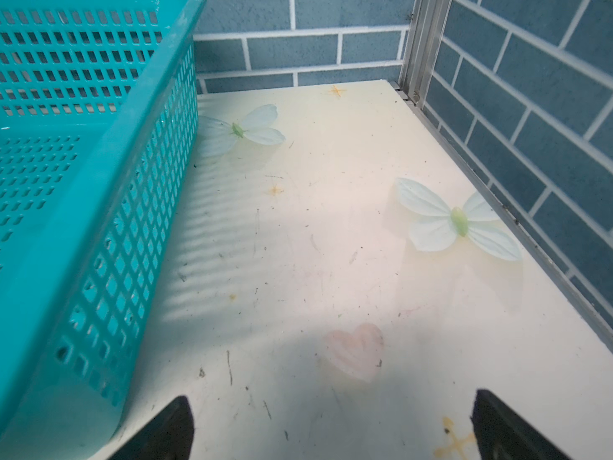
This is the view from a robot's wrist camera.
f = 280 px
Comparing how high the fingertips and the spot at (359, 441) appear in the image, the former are higher.
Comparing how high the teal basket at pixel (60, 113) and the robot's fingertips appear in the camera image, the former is higher.
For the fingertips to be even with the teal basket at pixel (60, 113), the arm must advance 0.257 m.
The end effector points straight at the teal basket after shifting 0.281 m to the left and 0.069 m up.
